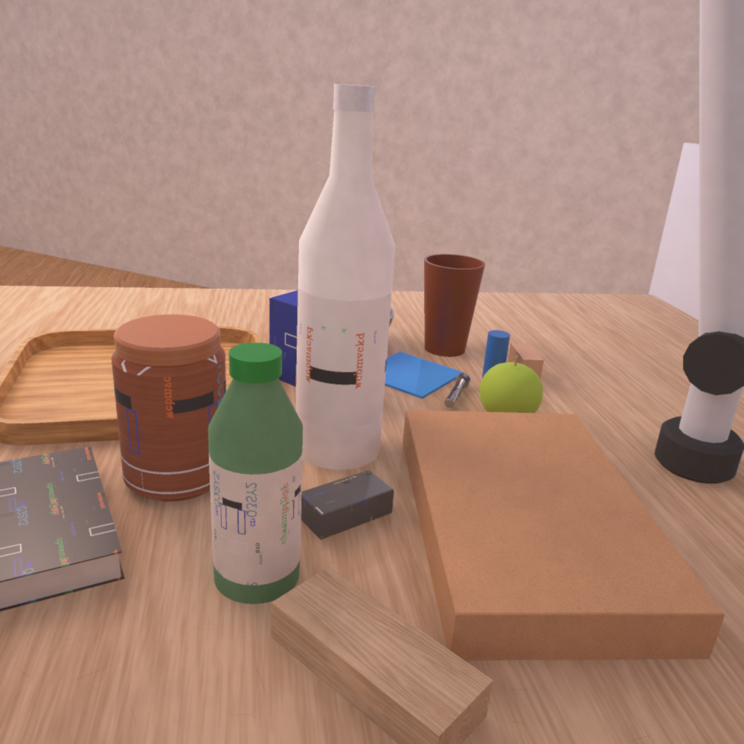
What is the depth value of the block at x=380, y=662?
(1) 7.2 in
(2) 14.0 in
(2) 14.0 in
Roughly how far is the box at x=345, y=504 from the block at x=380, y=662 in the actual scene?
(1) 5.9 in
(2) 8.8 in
(3) 13.1 in
(1) 5.9 in
The spot at pixel x=313, y=668 from the bottle at x=255, y=480, distance?
(1) 8.9 in
(2) 4.3 in
(2) 4.3 in
